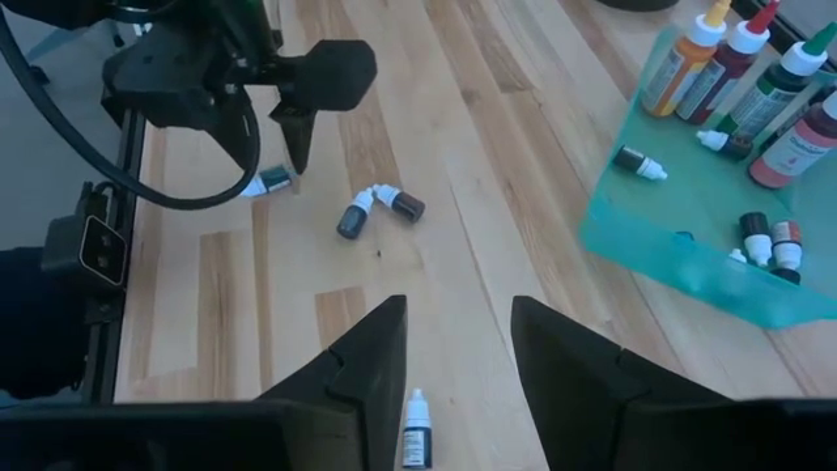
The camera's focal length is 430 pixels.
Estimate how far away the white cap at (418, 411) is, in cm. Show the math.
Actual size ≈ 2.4 cm
Edge pixels: (418, 389), (418, 425)
Size in pixels = 425 − 389 = 36 px
Distance from the camera = focal length × actual size ÷ size in pixels = 430 × 2.4 ÷ 36 = 28.7 cm
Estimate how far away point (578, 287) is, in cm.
34.3
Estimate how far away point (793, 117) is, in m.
0.384
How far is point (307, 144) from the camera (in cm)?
33.2
